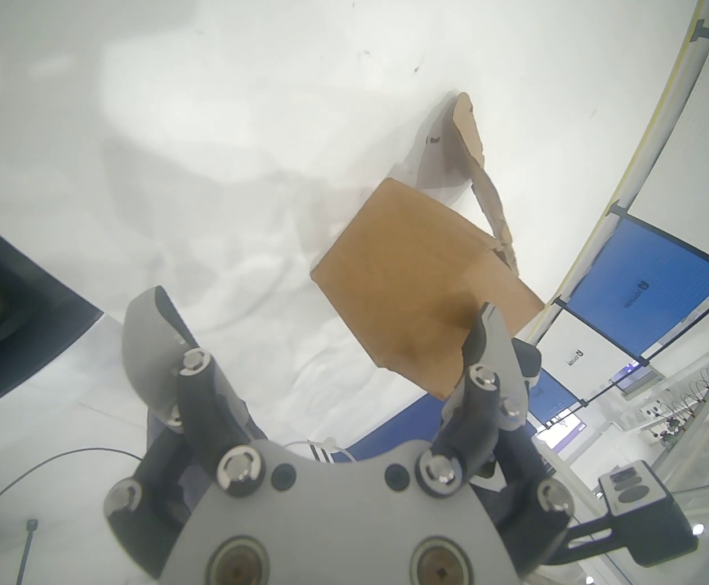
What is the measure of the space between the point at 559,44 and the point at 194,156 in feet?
0.804

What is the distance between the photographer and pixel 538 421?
4.982m

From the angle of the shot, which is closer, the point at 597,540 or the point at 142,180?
the point at 142,180

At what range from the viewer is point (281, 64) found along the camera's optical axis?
4.06 inches

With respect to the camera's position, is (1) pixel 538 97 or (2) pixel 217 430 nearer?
(2) pixel 217 430

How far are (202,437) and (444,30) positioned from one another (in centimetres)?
19.8

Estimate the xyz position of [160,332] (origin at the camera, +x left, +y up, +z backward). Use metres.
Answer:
(0.065, -0.013, -0.086)

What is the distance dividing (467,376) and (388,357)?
62 mm

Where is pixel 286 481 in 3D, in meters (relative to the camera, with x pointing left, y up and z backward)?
(0.015, -0.043, -0.060)

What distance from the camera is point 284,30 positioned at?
3.79 inches

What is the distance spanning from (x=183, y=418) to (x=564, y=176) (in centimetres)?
39.1

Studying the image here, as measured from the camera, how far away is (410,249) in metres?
0.146

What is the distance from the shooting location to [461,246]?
0.441 feet

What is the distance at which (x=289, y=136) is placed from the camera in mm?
122

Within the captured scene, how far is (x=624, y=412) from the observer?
4.714m

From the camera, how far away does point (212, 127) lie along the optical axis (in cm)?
10.4

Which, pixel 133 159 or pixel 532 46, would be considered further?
pixel 532 46
